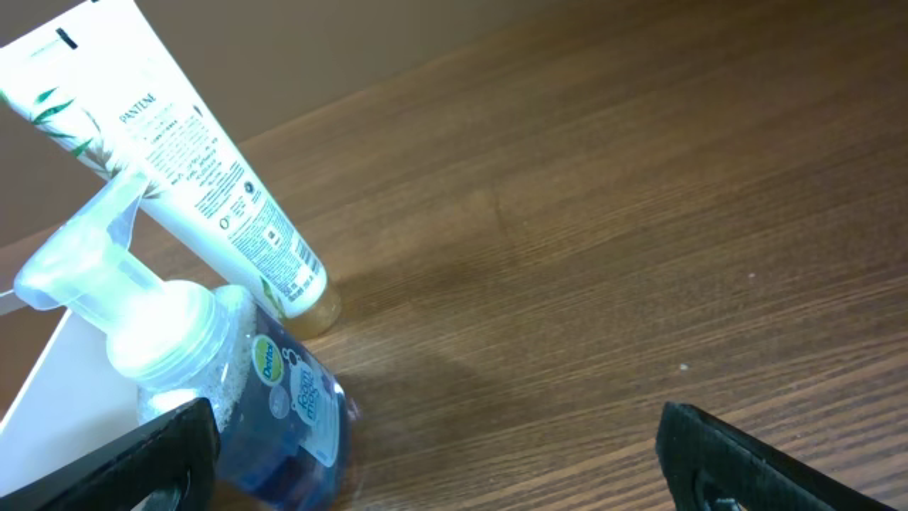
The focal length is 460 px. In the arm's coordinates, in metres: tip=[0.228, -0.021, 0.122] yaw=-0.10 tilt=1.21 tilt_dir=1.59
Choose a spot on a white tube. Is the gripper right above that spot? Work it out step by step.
White tube: at (95, 84)
Spot straight below the gripper: below the image
Gap right in the image ~ -0.150 m
Gap up in the image ~ 0.150 m
Image right, in the arm's axes = (cos(yaw), sin(yaw)) = (cos(-0.10), sin(-0.10)) = (0.995, -0.100)
Image up, in the arm's axes = (-sin(yaw), cos(yaw)) = (0.100, 0.995)
Move = gap right * image right + gap up * image up = -0.150 * (0.995, -0.100) + 0.150 * (0.100, 0.995) = (-0.134, 0.164) m
Goal = tip + move = (0.228, -0.021) + (-0.134, 0.164) = (0.094, 0.143) m
Length of the move = sqrt((-0.134)**2 + 0.164**2) = 0.212 m
Lined up (within 0.02 m)? 0.212 >= 0.02, so no
